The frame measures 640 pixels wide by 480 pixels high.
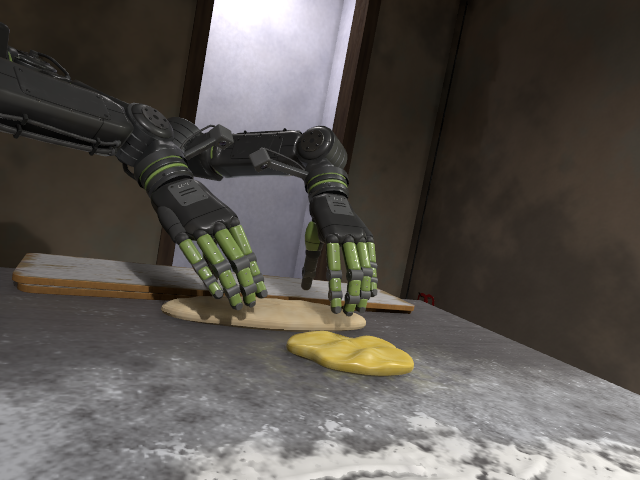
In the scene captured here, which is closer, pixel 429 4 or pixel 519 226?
pixel 519 226

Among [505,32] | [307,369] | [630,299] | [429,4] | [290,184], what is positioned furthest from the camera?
[290,184]

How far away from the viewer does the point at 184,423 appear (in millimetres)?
321

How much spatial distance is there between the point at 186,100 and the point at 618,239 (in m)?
1.541

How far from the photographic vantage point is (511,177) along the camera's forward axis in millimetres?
1813

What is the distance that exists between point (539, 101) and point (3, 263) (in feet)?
6.550

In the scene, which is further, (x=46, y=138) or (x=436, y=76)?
(x=436, y=76)

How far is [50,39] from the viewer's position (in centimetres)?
150.8

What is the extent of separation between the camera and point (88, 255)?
1661mm

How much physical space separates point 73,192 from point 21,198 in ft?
0.512

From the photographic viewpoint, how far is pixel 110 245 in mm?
1689

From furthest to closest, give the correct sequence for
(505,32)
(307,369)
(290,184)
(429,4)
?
(290,184) → (429,4) → (505,32) → (307,369)

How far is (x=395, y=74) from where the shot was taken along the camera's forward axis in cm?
211.1

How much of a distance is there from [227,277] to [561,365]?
496 mm

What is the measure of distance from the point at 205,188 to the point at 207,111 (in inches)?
96.28

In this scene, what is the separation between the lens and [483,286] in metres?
1.869

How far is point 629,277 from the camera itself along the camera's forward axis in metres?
1.386

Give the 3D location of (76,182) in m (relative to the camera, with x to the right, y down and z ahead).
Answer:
(-0.849, -0.200, 1.607)

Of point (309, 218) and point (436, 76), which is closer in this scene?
point (436, 76)

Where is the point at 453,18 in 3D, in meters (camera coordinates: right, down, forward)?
(0.638, -1.059, 2.204)

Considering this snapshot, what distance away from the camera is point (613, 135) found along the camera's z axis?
1.481m

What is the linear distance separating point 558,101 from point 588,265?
61.0 centimetres

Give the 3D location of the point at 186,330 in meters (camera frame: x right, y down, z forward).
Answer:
(-0.149, 0.101, 0.514)
